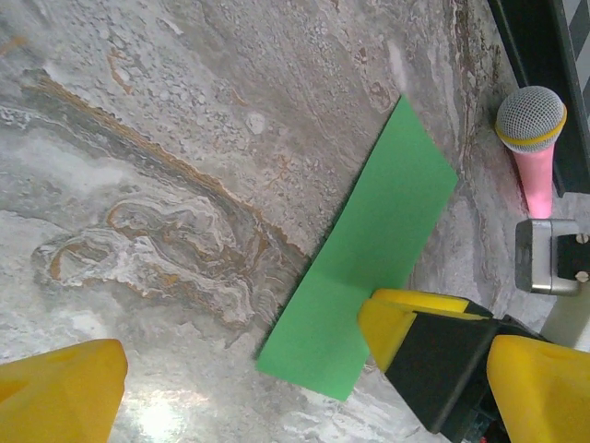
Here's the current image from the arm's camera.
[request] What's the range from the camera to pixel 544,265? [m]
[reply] 0.192 meters.
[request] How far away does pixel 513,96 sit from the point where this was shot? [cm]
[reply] 30.4 centimeters.
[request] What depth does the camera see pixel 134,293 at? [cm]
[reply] 15.5 centimeters.
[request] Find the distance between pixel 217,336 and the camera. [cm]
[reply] 18.5 centimeters.
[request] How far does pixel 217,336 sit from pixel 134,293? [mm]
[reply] 50 millimeters.
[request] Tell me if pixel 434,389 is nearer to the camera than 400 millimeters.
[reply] Yes.
